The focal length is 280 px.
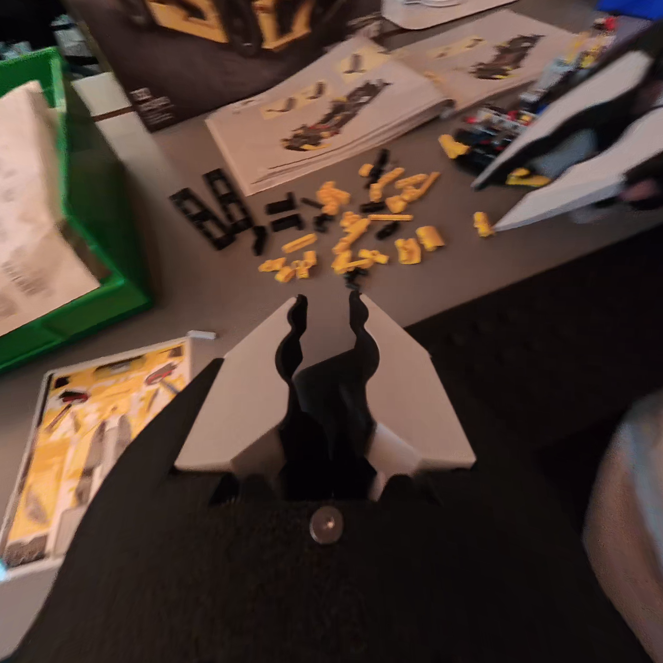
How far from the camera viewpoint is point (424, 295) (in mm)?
228

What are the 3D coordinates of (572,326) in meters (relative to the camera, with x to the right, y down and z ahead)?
(0.159, -0.003, 0.183)

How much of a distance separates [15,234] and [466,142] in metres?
0.384

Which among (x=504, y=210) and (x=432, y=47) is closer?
(x=504, y=210)

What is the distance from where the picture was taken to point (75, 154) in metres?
0.202

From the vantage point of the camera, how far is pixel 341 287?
0.239 meters

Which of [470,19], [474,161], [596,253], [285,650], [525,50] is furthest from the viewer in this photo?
[470,19]

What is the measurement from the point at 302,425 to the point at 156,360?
13.6 centimetres

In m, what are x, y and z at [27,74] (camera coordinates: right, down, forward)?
(-0.308, -0.260, 0.281)

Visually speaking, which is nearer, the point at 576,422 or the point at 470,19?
the point at 576,422

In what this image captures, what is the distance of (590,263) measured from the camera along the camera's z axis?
20.6 cm

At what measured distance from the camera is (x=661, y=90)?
0.172m

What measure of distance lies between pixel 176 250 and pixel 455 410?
0.294 meters

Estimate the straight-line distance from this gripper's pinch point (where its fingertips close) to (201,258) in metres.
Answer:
0.181

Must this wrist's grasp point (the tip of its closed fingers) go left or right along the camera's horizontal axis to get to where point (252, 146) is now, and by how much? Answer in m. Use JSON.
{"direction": "left", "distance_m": 0.099}

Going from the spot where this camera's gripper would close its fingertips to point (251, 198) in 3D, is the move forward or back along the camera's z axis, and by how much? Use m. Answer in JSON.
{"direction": "forward", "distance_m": 0.152}

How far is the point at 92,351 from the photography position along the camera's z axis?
0.760 ft

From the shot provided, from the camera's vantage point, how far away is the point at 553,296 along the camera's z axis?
0.195 m

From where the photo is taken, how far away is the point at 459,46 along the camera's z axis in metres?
0.415

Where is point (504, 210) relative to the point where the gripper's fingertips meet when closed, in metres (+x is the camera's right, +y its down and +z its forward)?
(0.164, -0.100, 0.111)

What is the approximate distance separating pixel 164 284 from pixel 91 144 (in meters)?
0.144

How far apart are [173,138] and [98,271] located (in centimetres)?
27.9

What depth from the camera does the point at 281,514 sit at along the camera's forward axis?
51mm

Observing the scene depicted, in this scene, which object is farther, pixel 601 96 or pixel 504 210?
pixel 504 210

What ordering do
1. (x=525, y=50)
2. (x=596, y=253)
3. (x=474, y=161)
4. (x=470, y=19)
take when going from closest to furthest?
(x=596, y=253)
(x=474, y=161)
(x=525, y=50)
(x=470, y=19)

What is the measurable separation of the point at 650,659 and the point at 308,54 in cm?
66.1

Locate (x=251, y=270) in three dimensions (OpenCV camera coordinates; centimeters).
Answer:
(-7.4, -5.6, 25.7)
